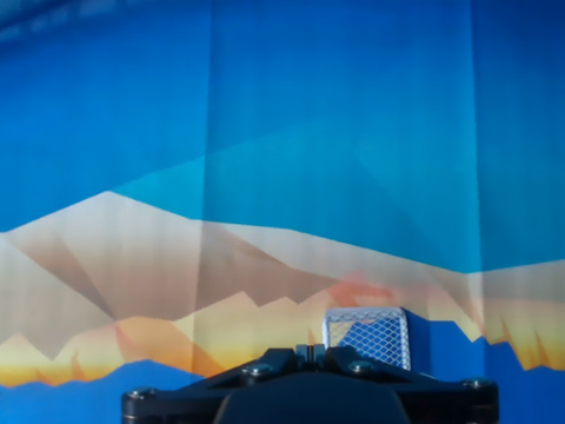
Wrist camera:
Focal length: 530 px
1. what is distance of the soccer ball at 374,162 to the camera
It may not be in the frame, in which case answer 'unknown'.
unknown
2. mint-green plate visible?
No
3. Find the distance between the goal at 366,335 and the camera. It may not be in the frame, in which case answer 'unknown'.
Approximately 397 mm
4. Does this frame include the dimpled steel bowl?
No
